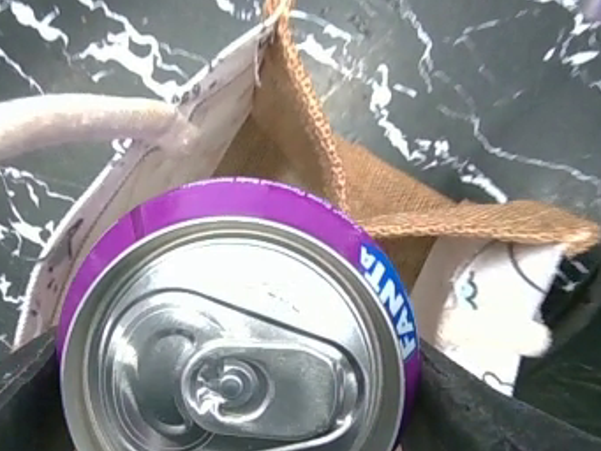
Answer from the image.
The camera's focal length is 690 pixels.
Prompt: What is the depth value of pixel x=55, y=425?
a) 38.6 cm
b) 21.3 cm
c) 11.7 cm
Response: c

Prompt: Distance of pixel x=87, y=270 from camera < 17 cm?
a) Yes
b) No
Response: a

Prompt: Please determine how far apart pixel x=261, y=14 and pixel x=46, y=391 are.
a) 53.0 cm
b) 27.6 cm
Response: b

